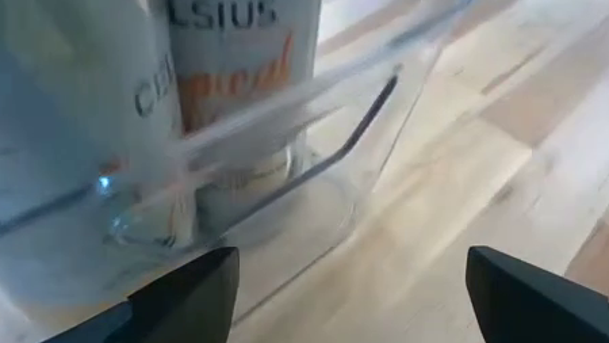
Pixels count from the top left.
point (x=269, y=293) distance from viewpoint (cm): 17.2
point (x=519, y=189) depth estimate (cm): 21.9
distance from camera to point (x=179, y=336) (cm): 7.2
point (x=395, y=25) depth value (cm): 32.0
